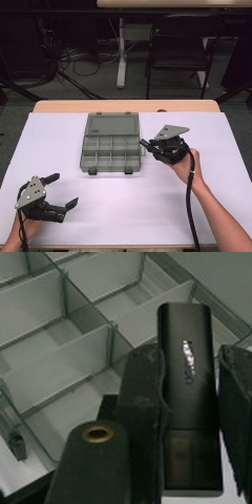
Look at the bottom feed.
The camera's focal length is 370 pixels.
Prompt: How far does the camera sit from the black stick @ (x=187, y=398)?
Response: 9 cm.

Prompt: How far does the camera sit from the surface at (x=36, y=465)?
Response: 20 cm.

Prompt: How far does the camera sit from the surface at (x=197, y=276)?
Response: 27 cm.

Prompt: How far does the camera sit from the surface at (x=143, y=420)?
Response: 7 cm.

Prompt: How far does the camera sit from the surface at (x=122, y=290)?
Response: 27 cm.

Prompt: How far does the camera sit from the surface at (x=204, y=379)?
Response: 9 cm.

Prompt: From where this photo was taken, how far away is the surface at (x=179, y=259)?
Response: 28 cm.

